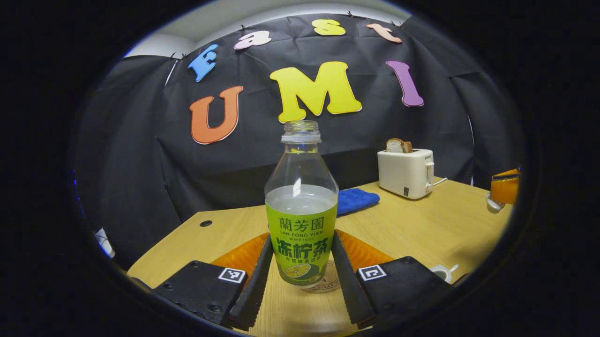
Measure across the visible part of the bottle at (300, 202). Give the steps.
Physical size ≈ 5.3 cm
Edge pixels: (265, 200), (336, 206)
Size in pixels = sqrt((336 - 265)^2 + (206 - 200)^2) = 71 px
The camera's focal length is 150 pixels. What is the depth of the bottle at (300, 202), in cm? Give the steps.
Distance = focal length * physical size / size in pixels = 150 * 5.3 / 71 = 11.2 cm
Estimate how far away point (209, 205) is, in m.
0.626
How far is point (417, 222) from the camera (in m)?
0.248
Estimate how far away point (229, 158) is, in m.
0.568
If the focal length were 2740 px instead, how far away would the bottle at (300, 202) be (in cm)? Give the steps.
Distance = focal length * physical size / size in pixels = 2740 * 5.3 / 71 = 204.5 cm
